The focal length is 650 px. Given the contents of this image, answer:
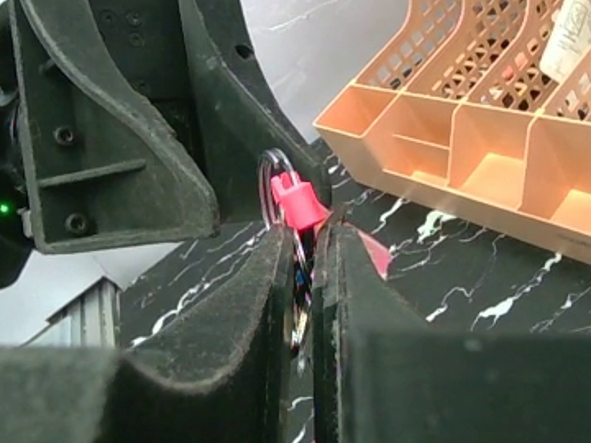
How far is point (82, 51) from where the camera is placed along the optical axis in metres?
0.21

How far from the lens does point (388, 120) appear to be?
60.3 cm

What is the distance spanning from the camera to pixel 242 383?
0.06 m

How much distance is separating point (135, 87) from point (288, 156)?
76 millimetres

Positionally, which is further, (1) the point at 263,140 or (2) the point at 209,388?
(1) the point at 263,140

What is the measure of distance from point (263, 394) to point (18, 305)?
86.3 cm

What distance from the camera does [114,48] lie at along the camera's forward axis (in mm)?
238

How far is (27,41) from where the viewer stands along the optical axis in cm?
21.5

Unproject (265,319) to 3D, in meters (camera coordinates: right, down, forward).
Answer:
(-0.004, 0.013, 0.091)

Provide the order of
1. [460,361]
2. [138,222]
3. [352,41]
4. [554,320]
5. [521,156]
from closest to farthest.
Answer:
[460,361] → [138,222] → [554,320] → [521,156] → [352,41]

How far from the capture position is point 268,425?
89 millimetres

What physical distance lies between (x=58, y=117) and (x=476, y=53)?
52.4 cm

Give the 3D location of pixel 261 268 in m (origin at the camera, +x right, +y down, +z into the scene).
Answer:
(-0.006, 0.008, 0.112)

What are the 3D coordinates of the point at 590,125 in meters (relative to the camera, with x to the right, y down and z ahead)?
(0.210, -0.068, 0.441)

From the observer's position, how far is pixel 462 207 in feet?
1.84

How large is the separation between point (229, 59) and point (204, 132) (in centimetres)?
3.0

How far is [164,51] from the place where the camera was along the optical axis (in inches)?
9.81

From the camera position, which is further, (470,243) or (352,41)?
(352,41)

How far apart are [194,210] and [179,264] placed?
2.100 feet

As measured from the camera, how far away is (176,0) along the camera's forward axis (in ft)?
0.83

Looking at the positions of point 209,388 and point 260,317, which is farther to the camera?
point 260,317

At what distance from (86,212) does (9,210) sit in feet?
0.41

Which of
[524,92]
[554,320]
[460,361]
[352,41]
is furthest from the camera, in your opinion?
[352,41]
